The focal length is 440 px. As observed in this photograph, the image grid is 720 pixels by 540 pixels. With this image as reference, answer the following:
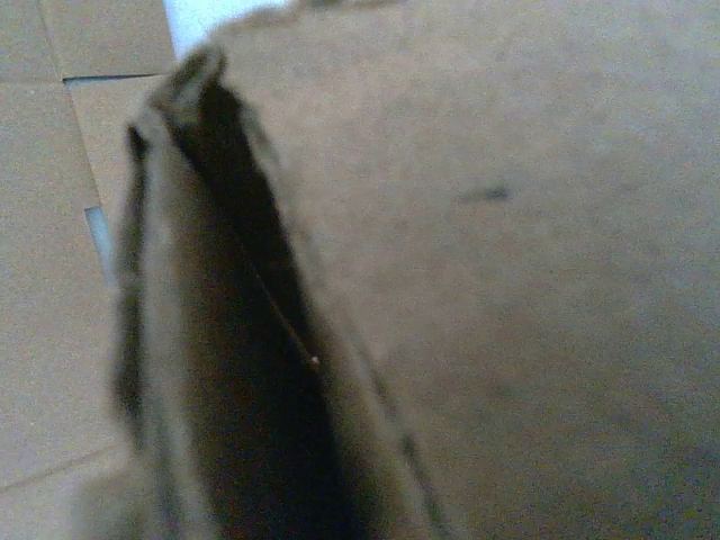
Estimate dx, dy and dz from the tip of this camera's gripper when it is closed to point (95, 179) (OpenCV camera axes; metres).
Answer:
(-0.114, -0.075, 0.099)

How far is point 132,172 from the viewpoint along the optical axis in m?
0.197

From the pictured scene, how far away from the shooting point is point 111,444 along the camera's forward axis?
205 mm

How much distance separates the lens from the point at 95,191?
0.631ft

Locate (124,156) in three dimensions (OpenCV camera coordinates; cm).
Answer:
(-10.3, -5.1, 19.7)

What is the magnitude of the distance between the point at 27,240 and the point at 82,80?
71 millimetres

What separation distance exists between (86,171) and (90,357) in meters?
0.082

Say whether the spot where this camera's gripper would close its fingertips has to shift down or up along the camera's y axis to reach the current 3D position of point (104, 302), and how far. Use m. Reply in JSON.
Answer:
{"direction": "up", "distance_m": 0.021}

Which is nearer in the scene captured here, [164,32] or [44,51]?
[44,51]

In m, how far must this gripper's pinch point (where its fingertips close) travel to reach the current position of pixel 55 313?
0.163

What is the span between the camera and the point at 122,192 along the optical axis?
198 millimetres

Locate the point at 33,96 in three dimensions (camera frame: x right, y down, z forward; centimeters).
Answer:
(-13.0, -7.1, 17.8)

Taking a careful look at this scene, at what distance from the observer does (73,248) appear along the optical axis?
0.625 feet

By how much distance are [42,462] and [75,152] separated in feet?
0.447

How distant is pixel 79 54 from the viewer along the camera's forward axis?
0.184 metres

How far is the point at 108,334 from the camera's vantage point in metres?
0.200

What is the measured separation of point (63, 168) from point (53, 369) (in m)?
0.087

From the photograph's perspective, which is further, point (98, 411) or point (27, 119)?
point (98, 411)

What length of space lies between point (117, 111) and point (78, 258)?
67 mm

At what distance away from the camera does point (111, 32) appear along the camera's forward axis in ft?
0.620

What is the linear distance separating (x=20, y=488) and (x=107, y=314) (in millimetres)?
81

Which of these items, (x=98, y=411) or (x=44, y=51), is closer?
(x=44, y=51)

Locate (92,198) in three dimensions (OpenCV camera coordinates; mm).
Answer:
(-115, -32, 192)

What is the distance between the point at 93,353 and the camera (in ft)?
0.649
